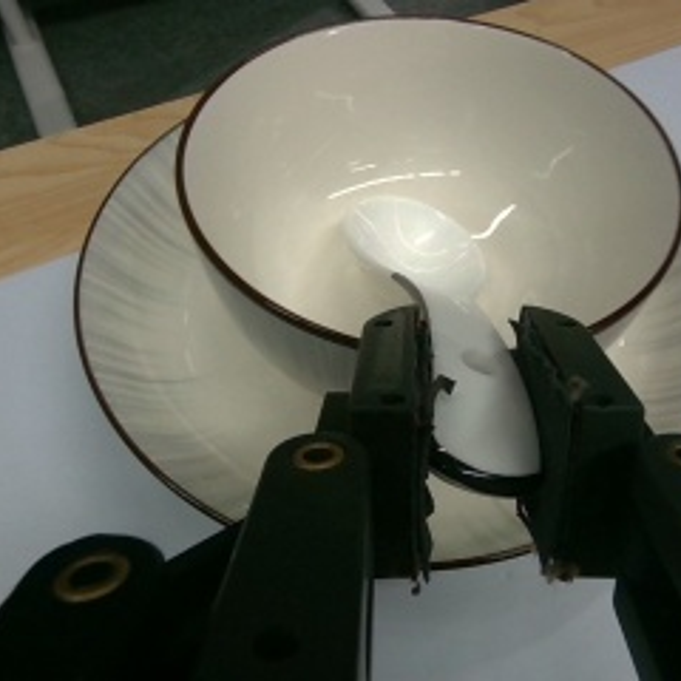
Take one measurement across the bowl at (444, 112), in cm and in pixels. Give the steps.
Actual span ~ 11.2 cm
Edges: (180, 194), (676, 160)
Span in pixels = sqrt((676 - 180)**2 + (194 - 160)**2) = 497 px
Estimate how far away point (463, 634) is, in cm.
15.0
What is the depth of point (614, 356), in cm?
17.6
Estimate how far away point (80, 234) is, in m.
0.243
